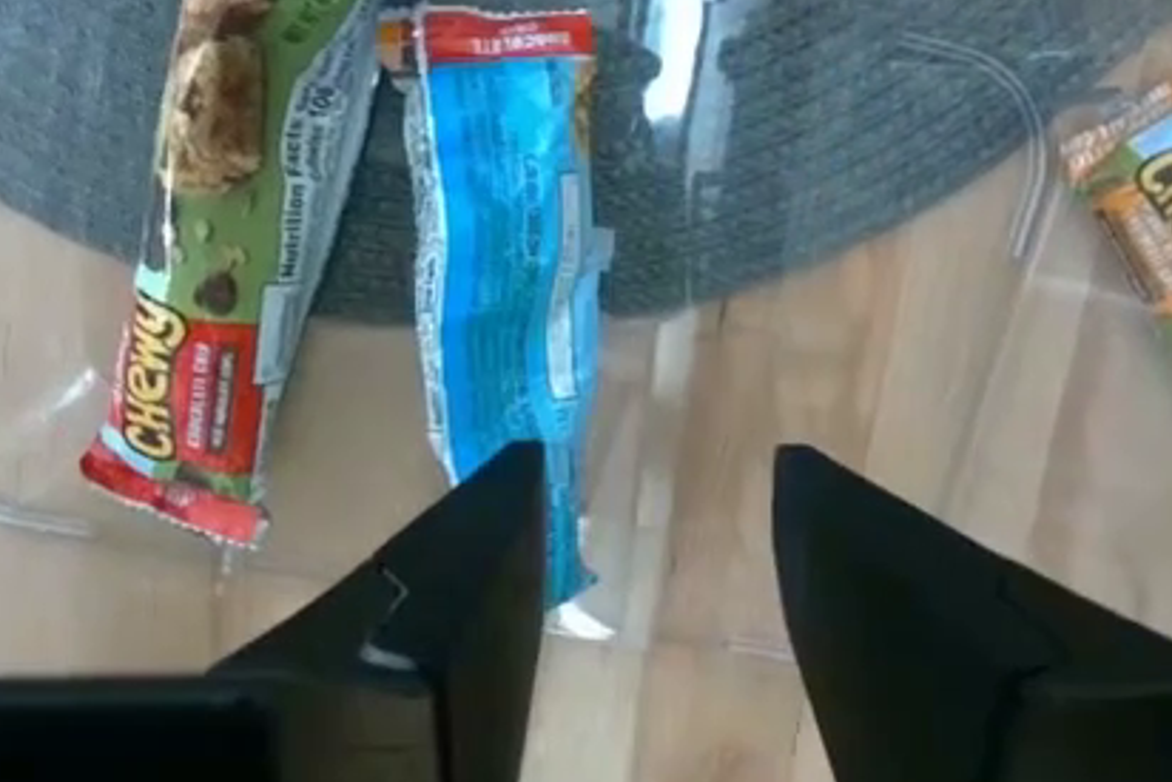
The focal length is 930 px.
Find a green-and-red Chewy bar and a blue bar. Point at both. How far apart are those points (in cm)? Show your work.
Green-and-red Chewy bar: at (243, 203), depth ≈ 16.1 cm
Blue bar: at (507, 285), depth ≈ 16.7 cm
Gap across the image ≈ 4.8 cm
Depth gap = 16.7 - 16.1 = 0.6 cm
Total distance = sqrt(gap across the image^2 + depth gap^2) = sqrt(4.8^2 + 0.6^2) = 4.8 cm
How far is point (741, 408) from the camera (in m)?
0.200
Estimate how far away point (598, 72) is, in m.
0.186
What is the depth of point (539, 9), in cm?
18.3
